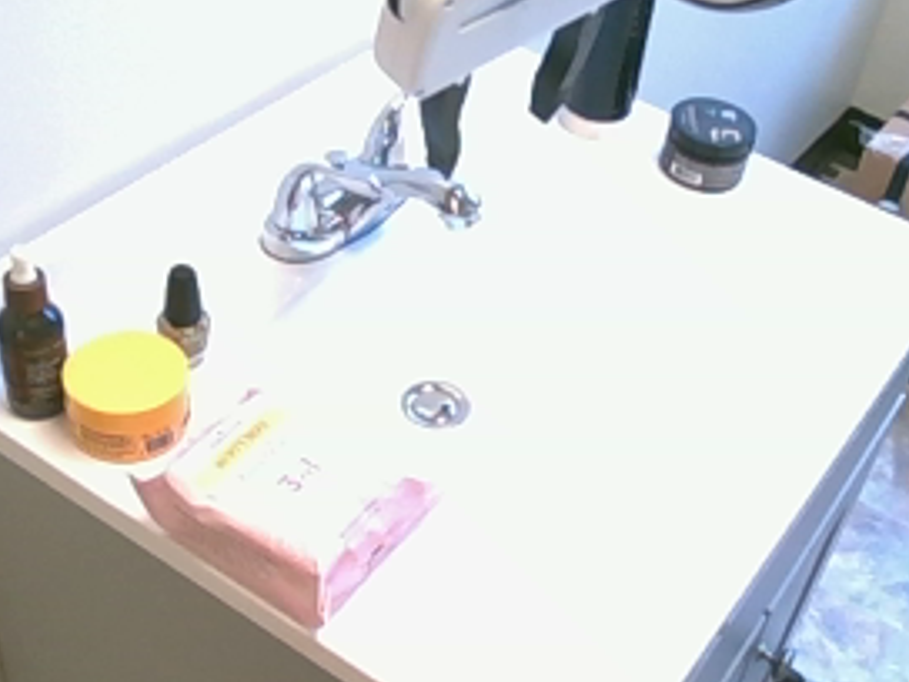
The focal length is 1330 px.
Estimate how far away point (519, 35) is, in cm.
72.8
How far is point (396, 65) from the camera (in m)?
0.690
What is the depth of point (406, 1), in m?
0.656
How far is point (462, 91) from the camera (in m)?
0.741
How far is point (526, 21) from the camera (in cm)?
72.3
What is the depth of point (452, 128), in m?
0.762
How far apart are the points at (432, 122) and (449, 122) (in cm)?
2.0
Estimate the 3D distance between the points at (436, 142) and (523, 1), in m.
0.112
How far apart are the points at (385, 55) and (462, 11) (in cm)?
4.9
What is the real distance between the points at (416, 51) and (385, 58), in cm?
2.6
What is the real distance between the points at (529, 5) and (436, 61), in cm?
6.8
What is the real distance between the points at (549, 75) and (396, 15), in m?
0.173
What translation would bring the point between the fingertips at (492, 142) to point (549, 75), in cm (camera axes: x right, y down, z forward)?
3.5, -4.0, -0.8
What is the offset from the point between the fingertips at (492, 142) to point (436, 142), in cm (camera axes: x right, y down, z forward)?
-3.3, 0.8, -4.7
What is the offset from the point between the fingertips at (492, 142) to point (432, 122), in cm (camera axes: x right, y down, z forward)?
-3.4, -0.1, -6.0
